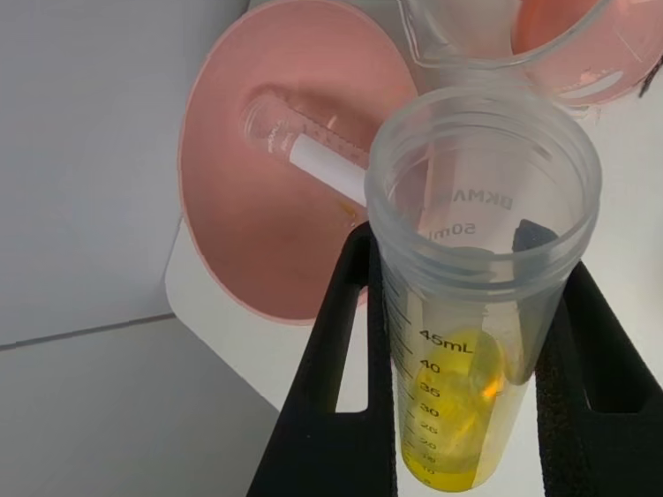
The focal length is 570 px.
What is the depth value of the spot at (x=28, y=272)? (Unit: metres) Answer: It's 0.362 m away.
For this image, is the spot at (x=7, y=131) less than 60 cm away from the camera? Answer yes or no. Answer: yes
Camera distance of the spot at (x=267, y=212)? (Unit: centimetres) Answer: About 33.4 cm from the camera.
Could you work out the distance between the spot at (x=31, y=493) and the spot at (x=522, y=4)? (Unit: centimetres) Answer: Around 47.5 cm, point to point.
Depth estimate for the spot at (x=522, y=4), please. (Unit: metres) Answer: 0.264 m.
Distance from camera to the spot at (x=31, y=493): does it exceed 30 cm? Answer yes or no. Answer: yes
